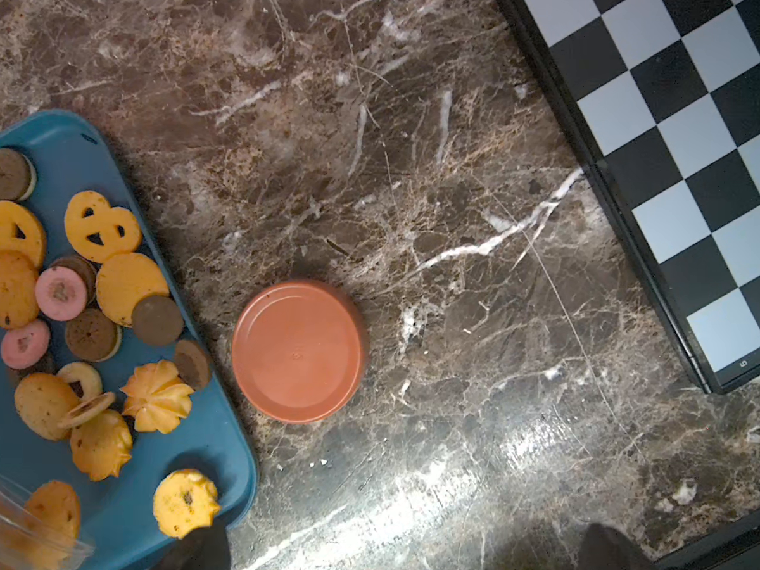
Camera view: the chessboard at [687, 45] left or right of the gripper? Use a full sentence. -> With the gripper as reference, the chessboard sits to the right.
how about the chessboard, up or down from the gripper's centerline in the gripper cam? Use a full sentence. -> To line up on the chessboard, the camera view shows the gripper should go up.
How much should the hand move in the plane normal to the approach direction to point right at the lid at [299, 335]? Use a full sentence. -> The sideways and vertical offset from the gripper's axis to the lid at [299, 335] is 63 millimeters left and 40 millimeters down.
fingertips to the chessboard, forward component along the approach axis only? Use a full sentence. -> The approach-axis offset between the TCP and the chessboard is 207 millimeters.
